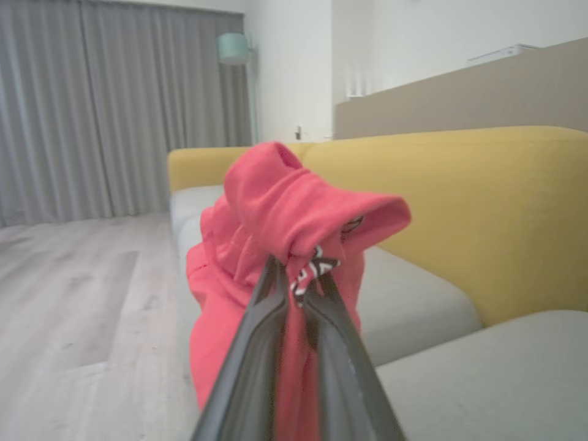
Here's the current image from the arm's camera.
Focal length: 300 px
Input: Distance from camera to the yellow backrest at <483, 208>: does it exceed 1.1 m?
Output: No
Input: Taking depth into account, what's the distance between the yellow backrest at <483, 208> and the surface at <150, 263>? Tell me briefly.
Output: They're about 1.73 m apart.
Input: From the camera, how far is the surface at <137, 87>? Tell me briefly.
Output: The surface at <137, 87> sits about 3.06 m away.
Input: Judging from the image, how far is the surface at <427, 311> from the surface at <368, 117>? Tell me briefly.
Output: My estimate is 1.15 m.
